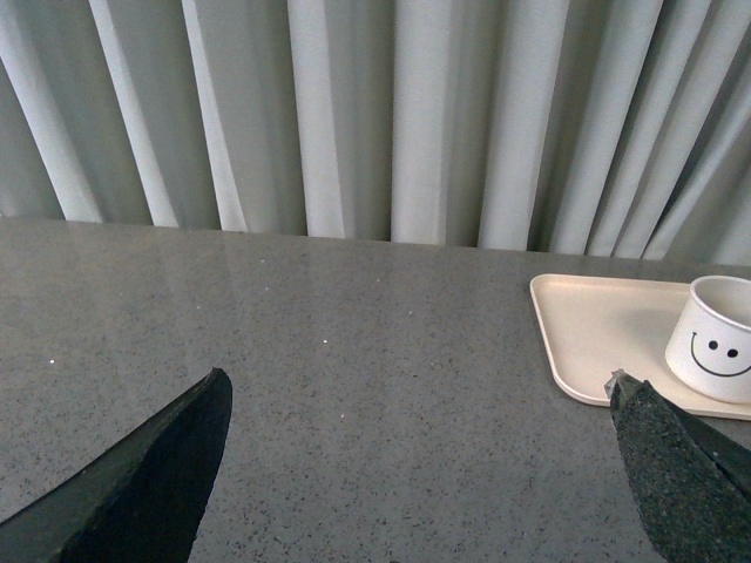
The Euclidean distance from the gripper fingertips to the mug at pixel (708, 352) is 0.428 m.
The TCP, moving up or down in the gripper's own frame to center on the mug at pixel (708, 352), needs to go 0.188 m down.
